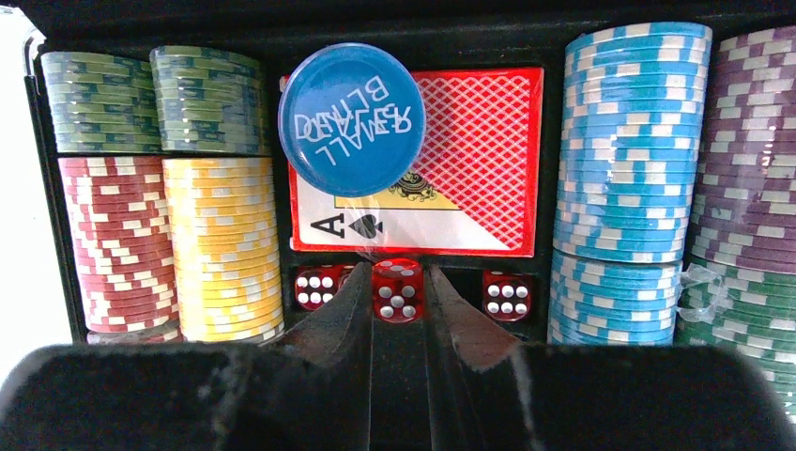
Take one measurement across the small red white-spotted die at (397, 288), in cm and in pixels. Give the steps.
True size ≈ 2.2 cm
Edges: (397, 258), (397, 322)
Size in pixels = 322 - 258 = 64 px
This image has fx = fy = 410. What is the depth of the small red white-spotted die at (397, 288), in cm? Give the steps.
Distance from the camera = focal length * true size / size in pixels = 410 * 2.2 / 64 = 14.1 cm
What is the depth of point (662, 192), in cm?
11.6
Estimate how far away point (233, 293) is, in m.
0.147
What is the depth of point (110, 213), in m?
0.148
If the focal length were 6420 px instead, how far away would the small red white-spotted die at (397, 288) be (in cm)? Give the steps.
Distance from the camera = focal length * true size / size in pixels = 6420 * 2.2 / 64 = 220.7 cm
